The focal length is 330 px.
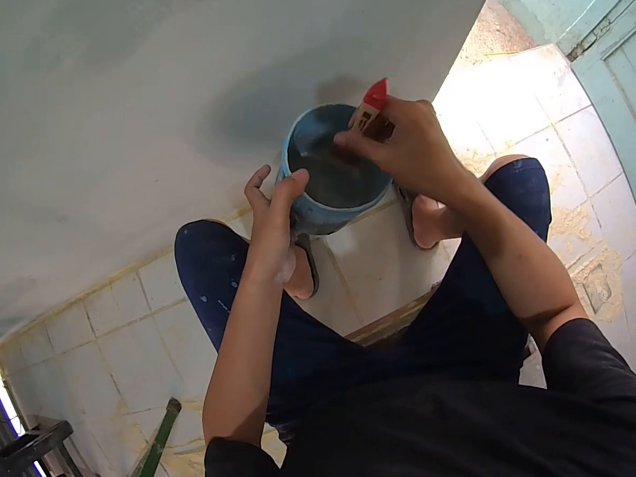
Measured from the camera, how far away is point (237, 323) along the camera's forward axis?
36.8cm

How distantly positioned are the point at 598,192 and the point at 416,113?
1093 millimetres

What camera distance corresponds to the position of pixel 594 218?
851mm

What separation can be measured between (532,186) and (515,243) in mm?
107

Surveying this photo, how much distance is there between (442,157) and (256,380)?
330mm

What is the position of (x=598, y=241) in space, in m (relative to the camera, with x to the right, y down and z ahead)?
(0.992, 0.029, 0.846)

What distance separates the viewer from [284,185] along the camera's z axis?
33.4 centimetres

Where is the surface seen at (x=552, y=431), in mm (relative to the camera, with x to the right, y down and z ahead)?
(202, 174, 194)

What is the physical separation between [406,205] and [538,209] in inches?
20.51

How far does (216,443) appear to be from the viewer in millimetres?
340

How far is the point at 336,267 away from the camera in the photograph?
916mm

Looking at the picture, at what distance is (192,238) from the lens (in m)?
0.408

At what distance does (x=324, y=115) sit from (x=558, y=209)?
3.064 ft

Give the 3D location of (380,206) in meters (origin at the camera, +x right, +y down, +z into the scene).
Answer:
(0.175, -0.089, 0.911)

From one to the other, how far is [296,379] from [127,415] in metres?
0.921

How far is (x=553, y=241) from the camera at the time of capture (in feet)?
2.801

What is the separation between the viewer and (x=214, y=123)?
0.454m

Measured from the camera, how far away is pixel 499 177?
1.263 ft
